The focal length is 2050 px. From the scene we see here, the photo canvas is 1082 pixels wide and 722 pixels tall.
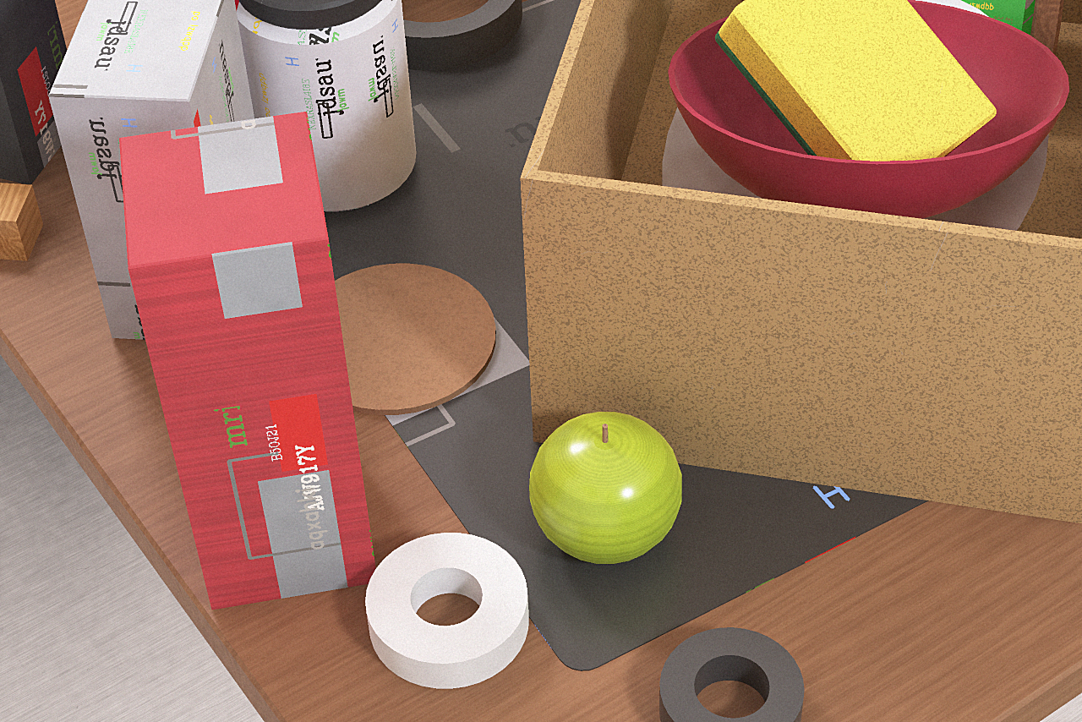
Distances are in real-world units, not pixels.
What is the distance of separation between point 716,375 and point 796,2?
0.182m

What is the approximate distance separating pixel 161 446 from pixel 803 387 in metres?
0.313

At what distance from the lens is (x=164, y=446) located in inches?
39.26

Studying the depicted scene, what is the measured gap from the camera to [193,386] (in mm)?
823

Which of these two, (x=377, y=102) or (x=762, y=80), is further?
(x=377, y=102)

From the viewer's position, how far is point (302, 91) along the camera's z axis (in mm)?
1041

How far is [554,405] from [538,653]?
12.5cm

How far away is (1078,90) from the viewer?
1.155m

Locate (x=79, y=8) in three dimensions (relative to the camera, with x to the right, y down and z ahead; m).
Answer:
(-0.280, -0.214, 1.242)

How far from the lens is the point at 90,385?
3.368 feet

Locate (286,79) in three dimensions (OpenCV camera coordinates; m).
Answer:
(-0.129, -0.143, 1.037)

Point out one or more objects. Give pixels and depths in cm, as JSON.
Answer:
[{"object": "sponge", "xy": [855, 77], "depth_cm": 95.6}]

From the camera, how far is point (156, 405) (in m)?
1.016

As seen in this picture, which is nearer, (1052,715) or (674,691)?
(674,691)

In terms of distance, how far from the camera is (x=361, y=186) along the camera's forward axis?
109.1 centimetres

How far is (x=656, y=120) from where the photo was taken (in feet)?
3.766

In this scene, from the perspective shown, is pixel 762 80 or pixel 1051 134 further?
pixel 1051 134

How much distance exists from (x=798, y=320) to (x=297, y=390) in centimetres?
22.1
